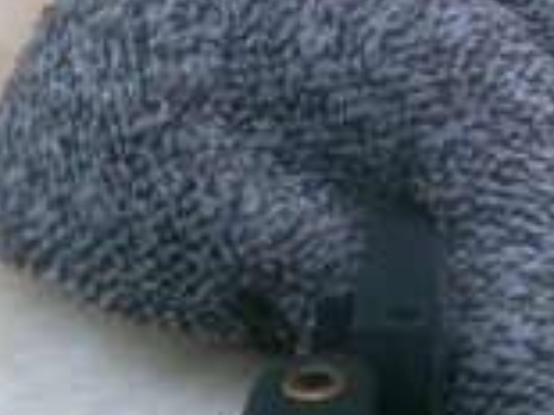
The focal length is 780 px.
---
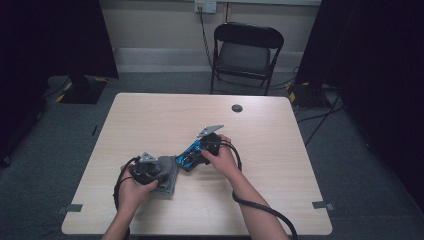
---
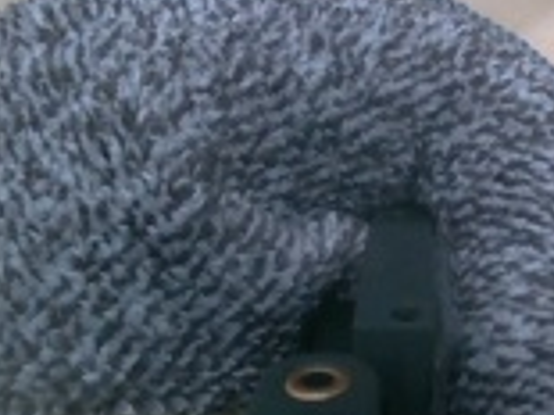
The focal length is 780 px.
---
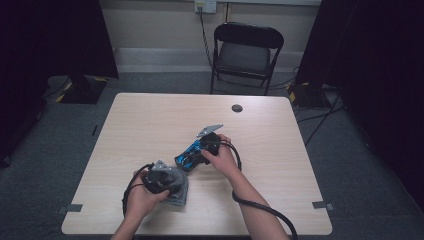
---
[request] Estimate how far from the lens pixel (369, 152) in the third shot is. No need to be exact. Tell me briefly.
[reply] About 94 millimetres from the camera.
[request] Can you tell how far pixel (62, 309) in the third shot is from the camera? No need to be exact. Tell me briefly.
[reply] 85 millimetres, roughly.
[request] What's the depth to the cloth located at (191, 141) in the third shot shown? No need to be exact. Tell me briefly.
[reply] About 89 millimetres from the camera.
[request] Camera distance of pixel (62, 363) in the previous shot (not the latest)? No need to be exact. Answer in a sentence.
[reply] It's 85 millimetres away.
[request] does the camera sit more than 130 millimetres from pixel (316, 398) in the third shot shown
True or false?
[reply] False.
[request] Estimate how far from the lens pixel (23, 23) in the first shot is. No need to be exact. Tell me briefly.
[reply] About 147 millimetres.
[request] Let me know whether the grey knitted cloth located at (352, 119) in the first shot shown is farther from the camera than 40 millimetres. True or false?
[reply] True.
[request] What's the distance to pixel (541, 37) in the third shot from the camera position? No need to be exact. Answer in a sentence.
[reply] It's 146 millimetres away.
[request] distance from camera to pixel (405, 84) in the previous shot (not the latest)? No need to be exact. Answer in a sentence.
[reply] It's 95 millimetres away.
